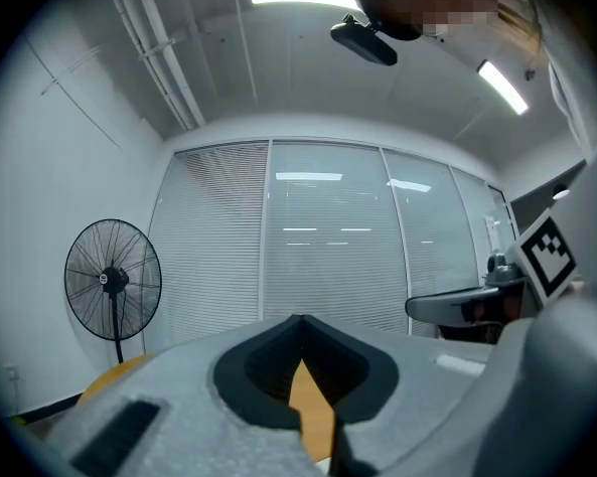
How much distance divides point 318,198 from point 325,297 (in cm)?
72.0

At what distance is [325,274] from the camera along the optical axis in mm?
996

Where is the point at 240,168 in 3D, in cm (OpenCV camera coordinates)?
(-49.6, -59.8, 118.5)

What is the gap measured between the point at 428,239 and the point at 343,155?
1.073m

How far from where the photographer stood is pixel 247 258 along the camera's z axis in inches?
39.35

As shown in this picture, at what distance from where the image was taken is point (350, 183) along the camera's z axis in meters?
1.187

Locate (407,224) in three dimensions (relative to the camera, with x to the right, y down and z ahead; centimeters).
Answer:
(91.7, -11.8, 111.9)

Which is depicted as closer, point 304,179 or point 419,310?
point 419,310

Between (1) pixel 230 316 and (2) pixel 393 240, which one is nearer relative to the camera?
(1) pixel 230 316

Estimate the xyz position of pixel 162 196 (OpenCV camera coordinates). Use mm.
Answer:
(-1242, -388, 1094)

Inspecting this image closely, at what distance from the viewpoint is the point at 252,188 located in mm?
1137

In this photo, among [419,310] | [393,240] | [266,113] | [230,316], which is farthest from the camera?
[266,113]

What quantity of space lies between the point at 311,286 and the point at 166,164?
1.796 meters

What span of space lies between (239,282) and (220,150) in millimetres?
1213

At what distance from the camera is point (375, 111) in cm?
150.5

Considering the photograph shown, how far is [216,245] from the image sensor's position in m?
1.012

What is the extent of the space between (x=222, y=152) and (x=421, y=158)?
2.125 meters

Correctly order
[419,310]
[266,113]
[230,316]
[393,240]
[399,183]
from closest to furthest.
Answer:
[419,310]
[230,316]
[393,240]
[399,183]
[266,113]

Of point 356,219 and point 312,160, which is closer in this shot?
point 356,219

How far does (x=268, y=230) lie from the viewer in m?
1.054

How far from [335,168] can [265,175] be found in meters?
0.597

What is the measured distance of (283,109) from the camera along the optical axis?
1.409m

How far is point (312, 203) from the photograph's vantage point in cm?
112.2
